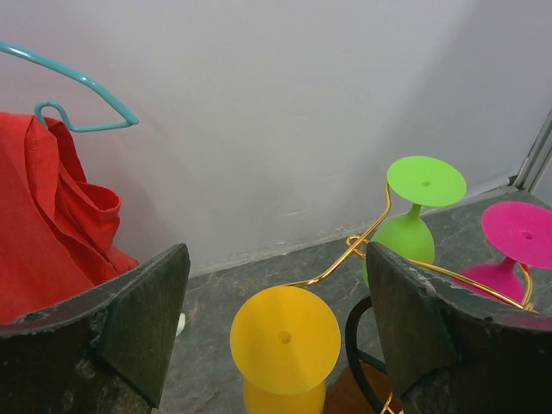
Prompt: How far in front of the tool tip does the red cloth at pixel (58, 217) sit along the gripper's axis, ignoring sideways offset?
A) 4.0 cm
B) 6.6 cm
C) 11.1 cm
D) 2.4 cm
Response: C) 11.1 cm

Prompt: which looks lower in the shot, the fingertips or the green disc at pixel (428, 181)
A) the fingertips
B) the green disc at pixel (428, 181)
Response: A) the fingertips

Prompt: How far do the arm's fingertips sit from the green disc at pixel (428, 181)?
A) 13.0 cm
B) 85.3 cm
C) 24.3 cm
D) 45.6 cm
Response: C) 24.3 cm

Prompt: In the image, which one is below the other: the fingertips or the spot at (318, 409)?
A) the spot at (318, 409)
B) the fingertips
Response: A) the spot at (318, 409)

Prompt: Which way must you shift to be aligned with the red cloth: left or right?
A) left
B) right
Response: A) left

